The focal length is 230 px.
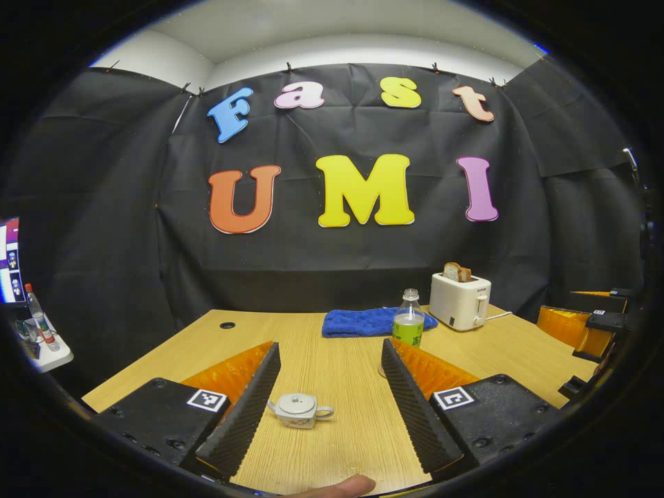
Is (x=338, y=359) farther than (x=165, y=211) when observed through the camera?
No

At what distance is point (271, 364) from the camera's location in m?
0.118

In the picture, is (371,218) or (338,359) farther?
(371,218)

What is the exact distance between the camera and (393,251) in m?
0.716

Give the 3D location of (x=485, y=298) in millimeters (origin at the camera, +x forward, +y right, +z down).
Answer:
(473, 409, 146)

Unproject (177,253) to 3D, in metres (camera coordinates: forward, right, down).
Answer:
(0.751, -0.636, 0.018)

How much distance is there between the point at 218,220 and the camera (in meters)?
0.749

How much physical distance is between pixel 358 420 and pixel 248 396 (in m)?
0.295

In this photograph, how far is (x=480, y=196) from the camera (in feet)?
2.195

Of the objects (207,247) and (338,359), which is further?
(207,247)

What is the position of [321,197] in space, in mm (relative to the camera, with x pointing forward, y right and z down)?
(735, -34, -200)

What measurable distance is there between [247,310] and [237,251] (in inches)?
10.02

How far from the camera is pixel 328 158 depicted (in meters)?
0.734

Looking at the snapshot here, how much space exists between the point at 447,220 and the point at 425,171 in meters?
0.219

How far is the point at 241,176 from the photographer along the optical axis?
759 mm

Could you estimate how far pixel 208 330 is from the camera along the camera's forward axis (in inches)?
22.34

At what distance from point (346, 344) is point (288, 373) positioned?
0.596 feet

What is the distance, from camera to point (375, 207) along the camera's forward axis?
28.48 inches

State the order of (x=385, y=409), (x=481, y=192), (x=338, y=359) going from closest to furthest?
(x=385, y=409)
(x=338, y=359)
(x=481, y=192)

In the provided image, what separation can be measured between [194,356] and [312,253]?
509 mm

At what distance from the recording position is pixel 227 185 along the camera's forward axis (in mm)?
756

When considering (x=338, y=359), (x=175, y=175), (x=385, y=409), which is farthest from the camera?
(x=175, y=175)

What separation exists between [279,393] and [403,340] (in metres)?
0.255
